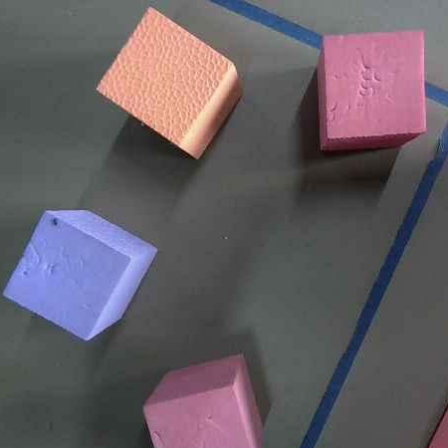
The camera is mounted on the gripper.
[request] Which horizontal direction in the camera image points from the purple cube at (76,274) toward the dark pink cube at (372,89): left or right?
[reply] Right.
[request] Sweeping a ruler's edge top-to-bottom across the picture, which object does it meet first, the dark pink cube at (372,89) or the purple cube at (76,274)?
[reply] The dark pink cube.
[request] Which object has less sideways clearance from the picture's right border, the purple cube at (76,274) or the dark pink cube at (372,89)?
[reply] The dark pink cube.
